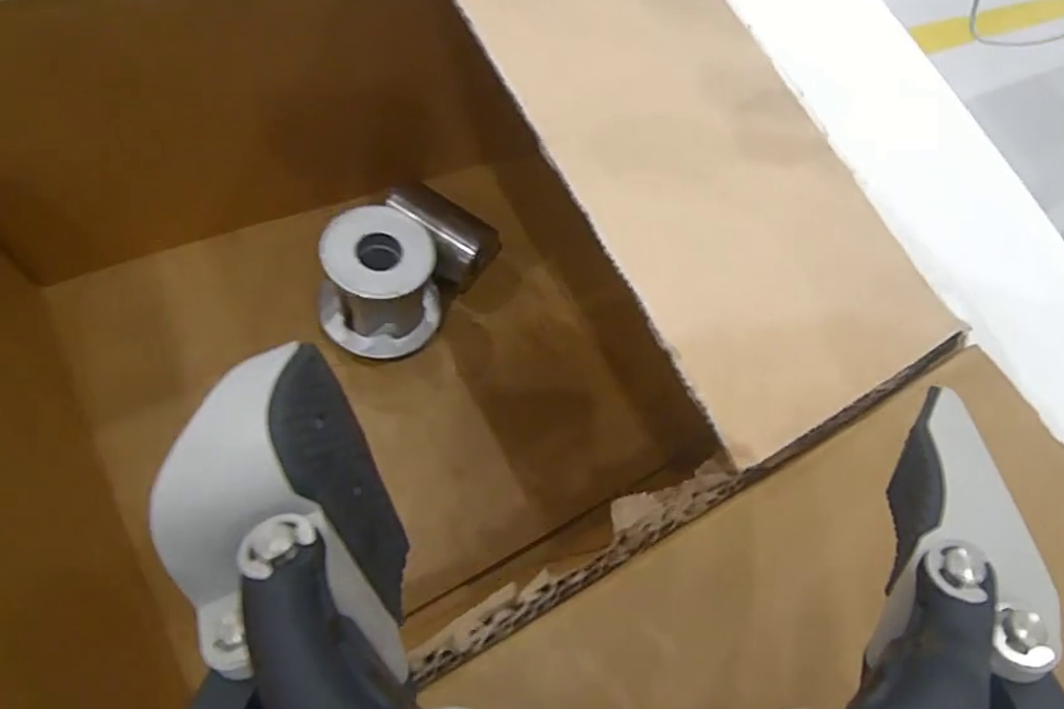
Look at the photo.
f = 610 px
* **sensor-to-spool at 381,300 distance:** 26 centimetres
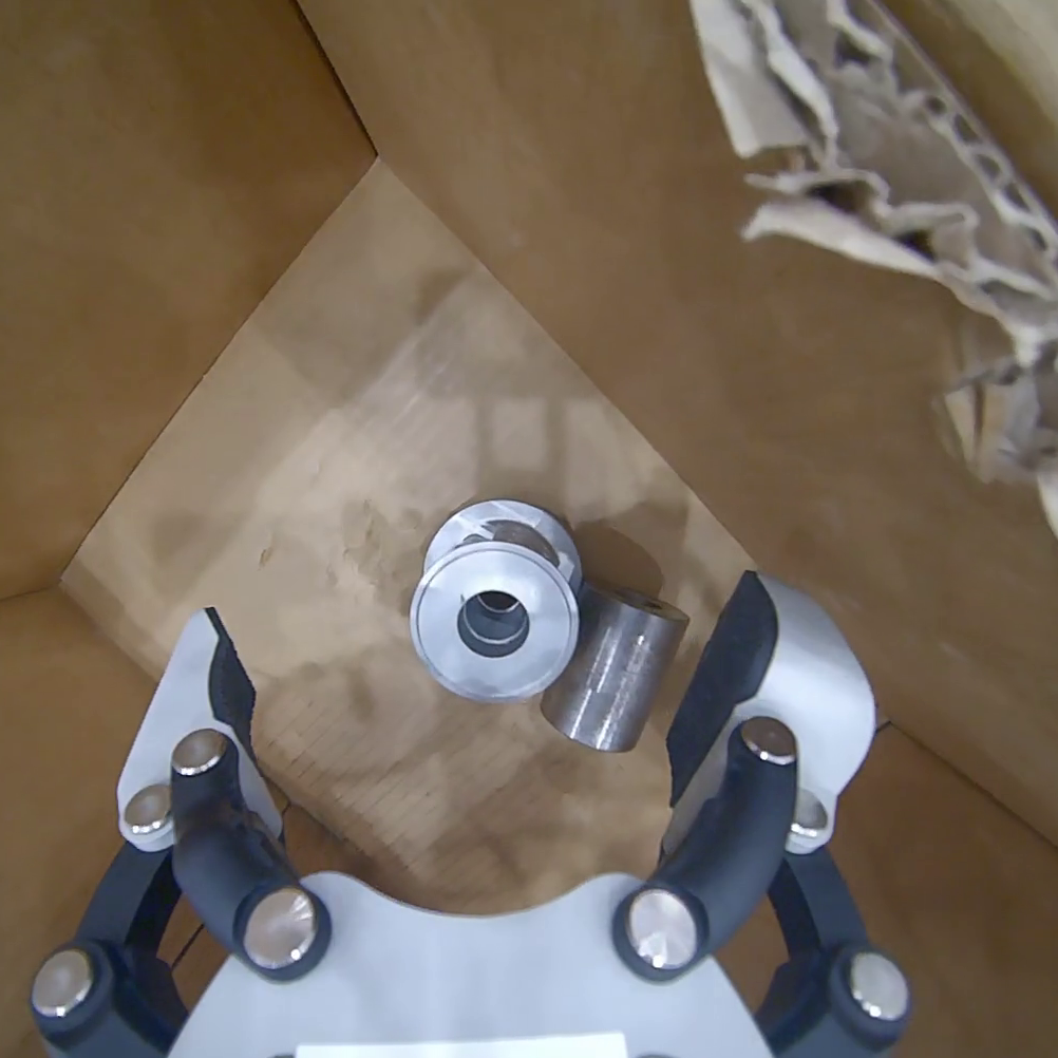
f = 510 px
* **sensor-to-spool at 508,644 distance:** 14 centimetres
